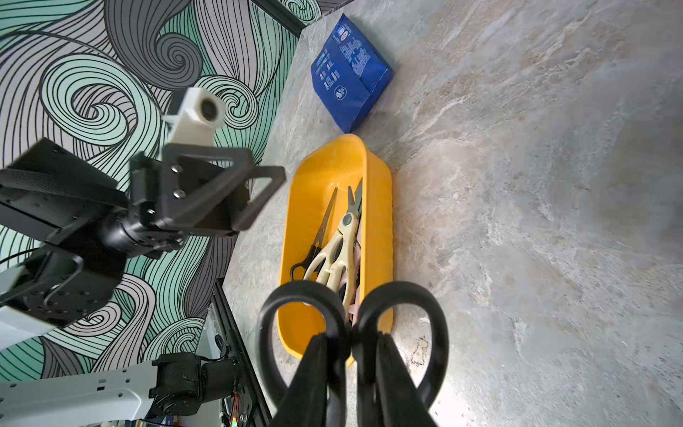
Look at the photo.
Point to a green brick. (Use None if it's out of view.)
None
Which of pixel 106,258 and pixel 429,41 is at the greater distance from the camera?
pixel 429,41
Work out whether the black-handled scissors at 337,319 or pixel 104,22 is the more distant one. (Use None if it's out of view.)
pixel 104,22
